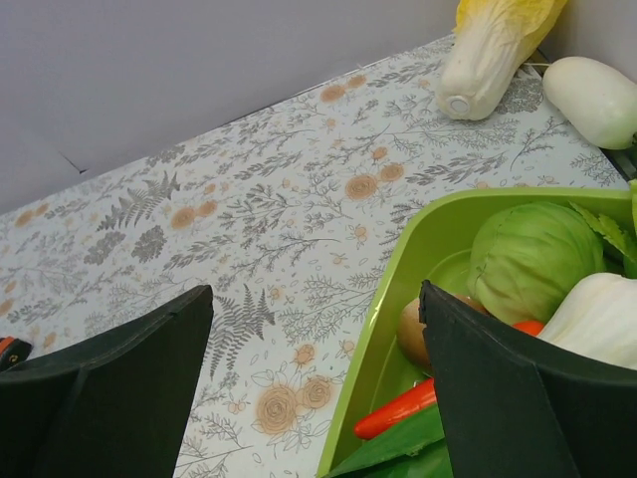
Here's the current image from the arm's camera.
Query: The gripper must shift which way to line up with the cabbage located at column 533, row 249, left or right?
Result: right
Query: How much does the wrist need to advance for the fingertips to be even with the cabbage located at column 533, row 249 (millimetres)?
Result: approx. 82mm
